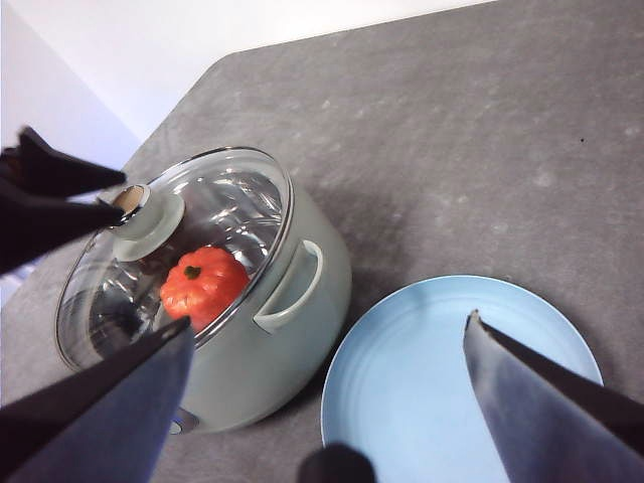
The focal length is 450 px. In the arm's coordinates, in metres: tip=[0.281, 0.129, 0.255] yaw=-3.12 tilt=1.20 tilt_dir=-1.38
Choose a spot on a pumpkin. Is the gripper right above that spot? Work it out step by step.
Pumpkin: at (206, 279)
Going straight down, the gripper lands: below the picture
Offset right in the picture ≈ -0.173 m
Offset up in the picture ≈ 0.182 m
Picture right, in the arm's axes = (cos(yaw), sin(yaw)) = (cos(-3.12), sin(-3.12)) = (-1.000, -0.022)
Picture up, in the arm's axes = (-sin(yaw), cos(yaw)) = (0.022, -1.000)
Move = offset right × picture right + offset up × picture up = -0.173 × (-1.000, -0.022) + 0.182 × (0.022, -1.000) = (0.177, -0.178) m
Goal = tip + move = (0.281, 0.129) + (0.177, -0.178) = (0.458, -0.049) m
Length of the move = √(0.177² + (-0.178)²) = 0.251 m
Lined up (within 0.02 m)? 0.251 ≥ 0.02, so no
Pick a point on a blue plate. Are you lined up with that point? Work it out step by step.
Blue plate: at (398, 401)
Going straight down, the gripper lands: below the picture
Offset right in the picture ≈ -0.038 m
Offset up in the picture ≈ 0.091 m
Picture right, in the arm's axes = (cos(yaw), sin(yaw)) = (cos(-3.12), sin(-3.12)) = (-1.000, -0.022)
Picture up, in the arm's axes = (-sin(yaw), cos(yaw)) = (0.022, -1.000)
Move = offset right × picture right + offset up × picture up = -0.038 × (-1.000, -0.022) + 0.091 × (0.022, -1.000) = (0.040, -0.090) m
Goal = tip + move = (0.281, 0.129) + (0.040, -0.090) = (0.321, 0.039) m
Length of the move = √(0.040² + (-0.090)²) = 0.098 m
Lined up (within 0.02 m)? 0.098 ≥ 0.02, so no
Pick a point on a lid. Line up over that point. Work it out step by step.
Lid: at (224, 198)
Going straight down, the gripper lands: below the picture
Offset right in the picture ≈ -0.174 m
Offset up in the picture ≈ 0.290 m
Picture right, in the arm's axes = (cos(yaw), sin(yaw)) = (cos(-3.12), sin(-3.12)) = (-1.000, -0.022)
Picture up, in the arm's axes = (-sin(yaw), cos(yaw)) = (0.022, -1.000)
Move = offset right × picture right + offset up × picture up = -0.174 × (-1.000, -0.022) + 0.290 × (0.022, -1.000) = (0.180, -0.286) m
Goal = tip + move = (0.281, 0.129) + (0.180, -0.286) = (0.461, -0.157) m
Length of the move = √(0.180² + (-0.286)²) = 0.338 m
Lined up before moving (within 0.02 m)? 0.338 ≥ 0.02, so no
